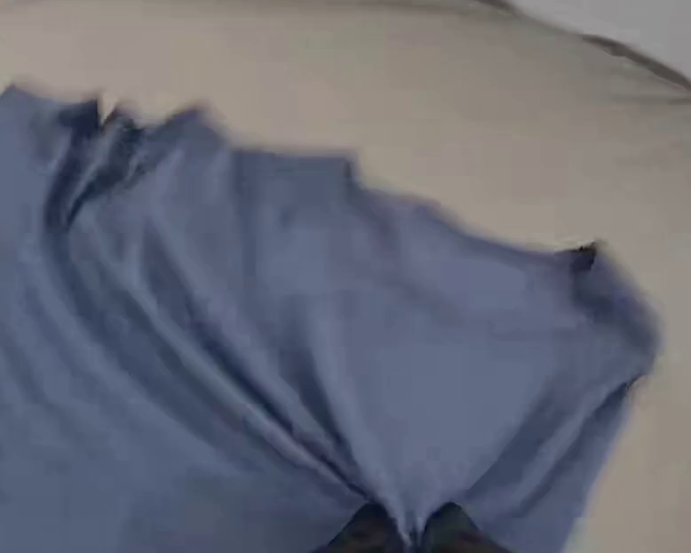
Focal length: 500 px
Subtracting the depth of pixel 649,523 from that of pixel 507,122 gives 30.4 cm.
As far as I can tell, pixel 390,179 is 37.2 cm from the camera.
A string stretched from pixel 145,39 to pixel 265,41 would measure 13.4 cm.
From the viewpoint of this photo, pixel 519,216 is 37.2 cm away.
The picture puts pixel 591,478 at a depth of 20.9 cm.
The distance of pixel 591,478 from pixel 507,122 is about 40.0 cm.
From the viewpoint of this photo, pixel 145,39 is 48.6 cm away.
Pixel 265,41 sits 53.2 cm from the camera.
